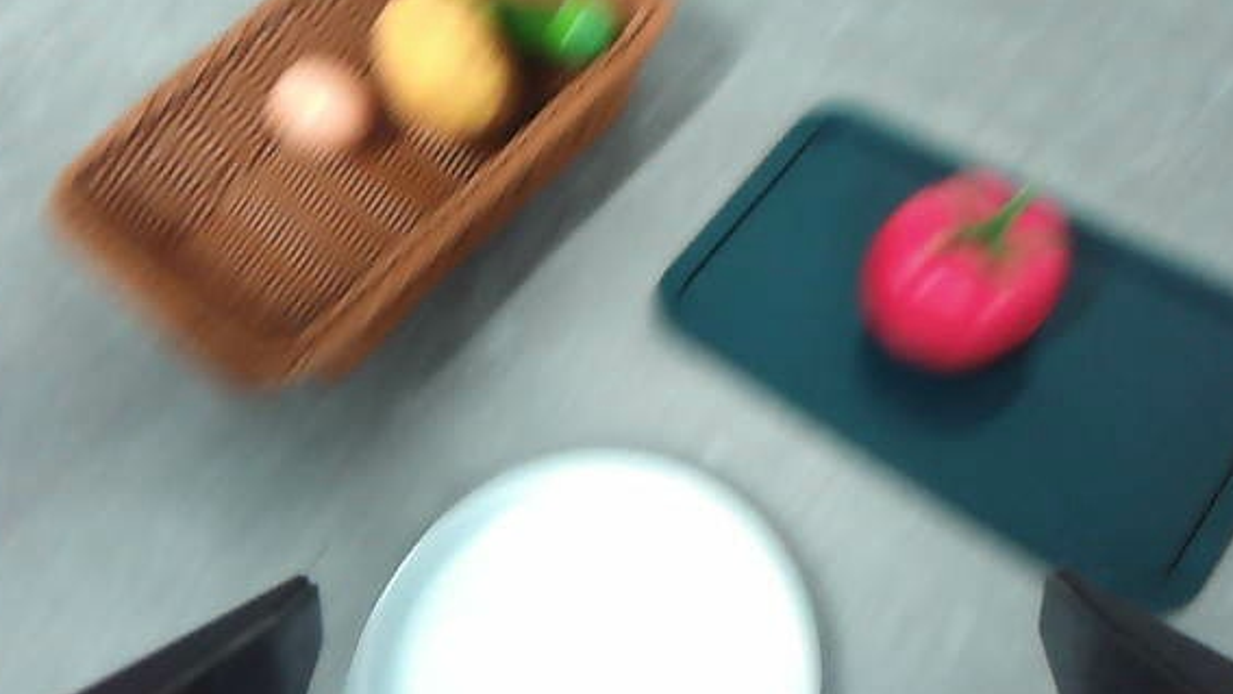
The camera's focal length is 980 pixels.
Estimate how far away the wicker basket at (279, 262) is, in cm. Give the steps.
Real size ≈ 17.5 cm
Opposite edges: (266, 2), (488, 236)
Apparent size = sqrt((488 - 266)^2 + (236 - 2)^2) = 323 px
Depth = focal length * real size / apparent size = 980 * 17.5 / 323 = 53.1 cm
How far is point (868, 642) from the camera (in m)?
0.40
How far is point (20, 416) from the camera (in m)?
0.50
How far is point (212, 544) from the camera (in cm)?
45.7
